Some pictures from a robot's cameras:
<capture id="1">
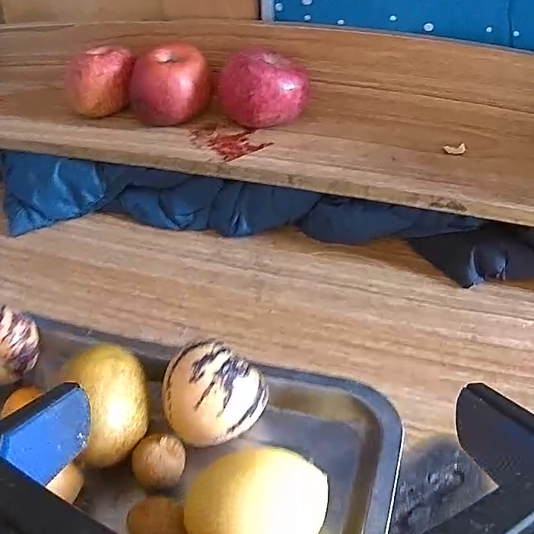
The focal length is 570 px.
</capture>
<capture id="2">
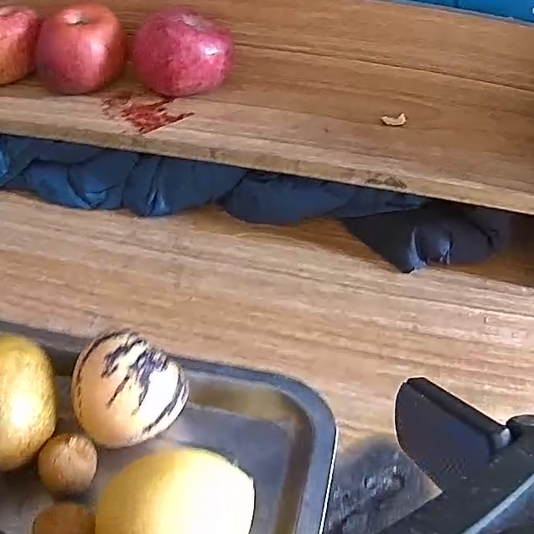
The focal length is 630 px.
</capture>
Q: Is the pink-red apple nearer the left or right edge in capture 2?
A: left
